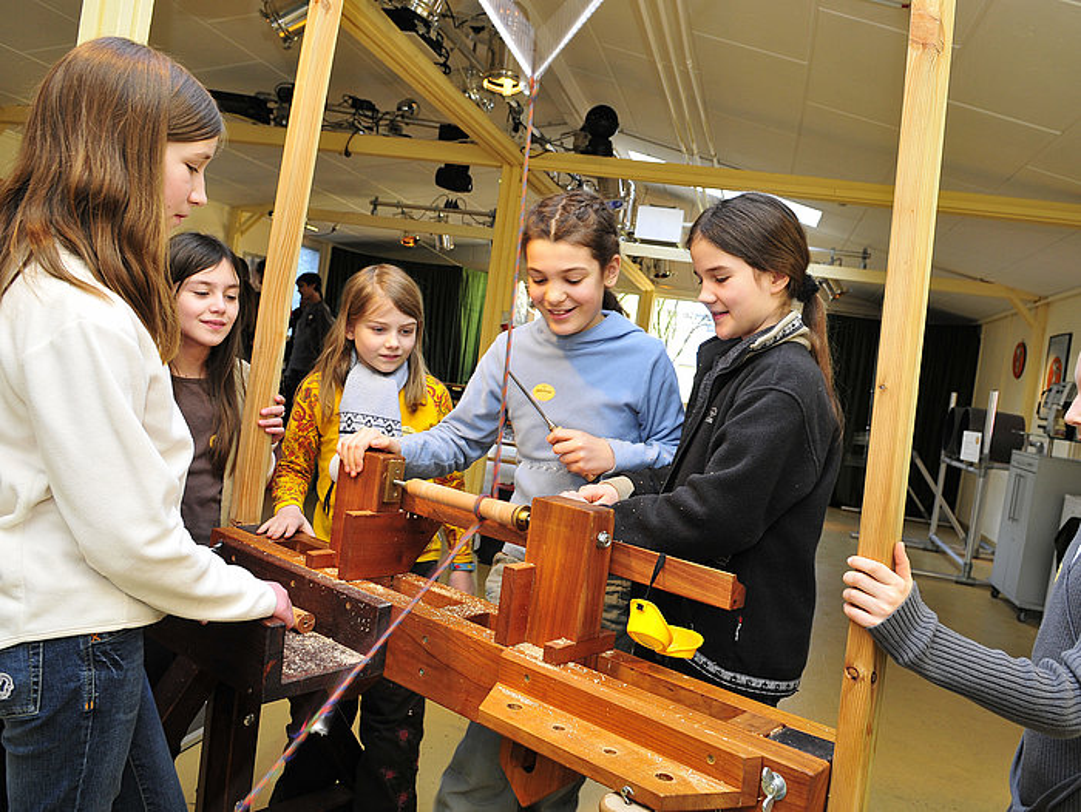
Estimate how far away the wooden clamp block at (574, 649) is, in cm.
103.1
